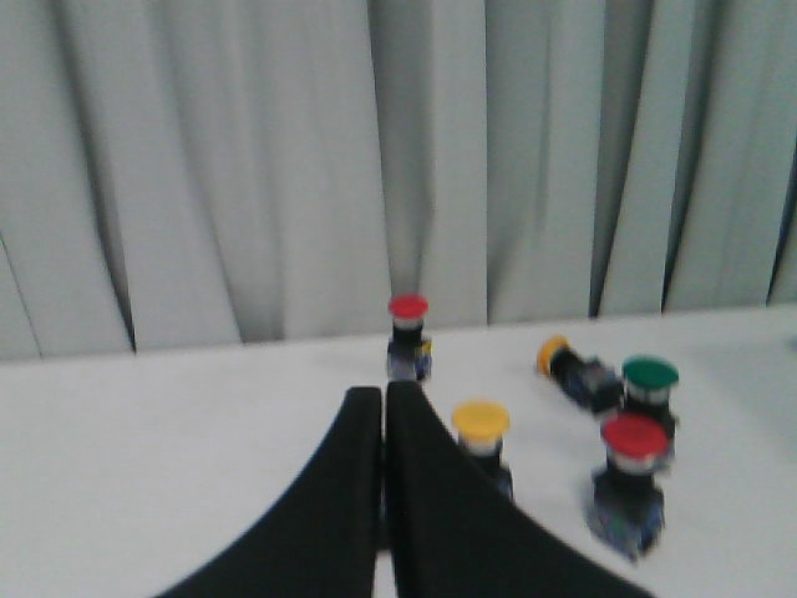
To find the green-capped button @ [649, 373] in a copy of this photo flipped top-to-bottom, should you look on the right or left?
1) left 2) right
2
In a selfie-style mirrored version of this photo, is the green-capped button @ [649, 373] on the left side?
1) no 2) yes
2
